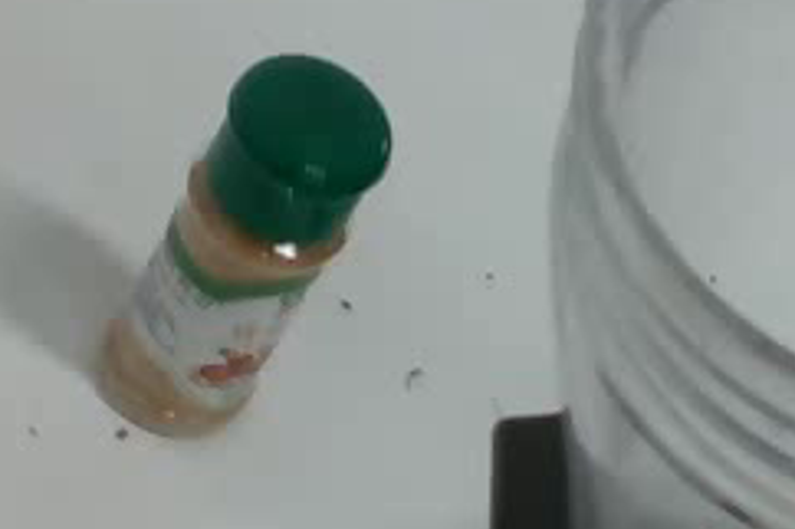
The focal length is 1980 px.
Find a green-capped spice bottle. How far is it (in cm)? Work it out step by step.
Pixel: (297, 152)
Edge pixels: (176, 213), (310, 283)
Size in pixels = sqrt((310 - 176)**2 + (283 - 213)**2) = 151 px
True size ~ 3.3 cm
Distance from the camera = focal length * true size / size in pixels = 1980 * 3.3 / 151 = 43.3 cm
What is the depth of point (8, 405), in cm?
46.0
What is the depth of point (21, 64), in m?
0.521
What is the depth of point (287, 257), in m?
0.426
